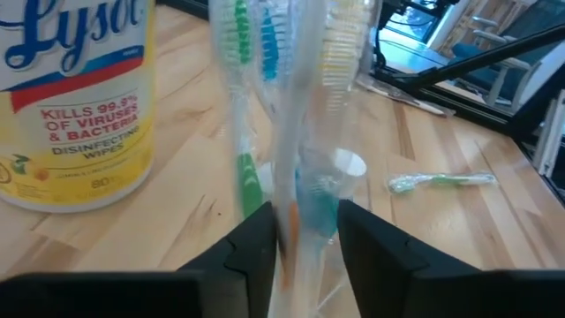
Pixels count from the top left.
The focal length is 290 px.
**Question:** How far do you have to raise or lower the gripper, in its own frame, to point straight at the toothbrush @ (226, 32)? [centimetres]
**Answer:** Go 6.4 centimetres up.

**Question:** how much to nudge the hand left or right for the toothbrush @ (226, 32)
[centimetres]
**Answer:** Around 3.1 centimetres to the left.

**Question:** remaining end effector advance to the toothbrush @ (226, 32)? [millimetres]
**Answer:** 14 millimetres ahead.

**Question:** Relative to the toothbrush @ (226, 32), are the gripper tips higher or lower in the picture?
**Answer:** In the picture, the gripper tips appear lower than the toothbrush @ (226, 32).

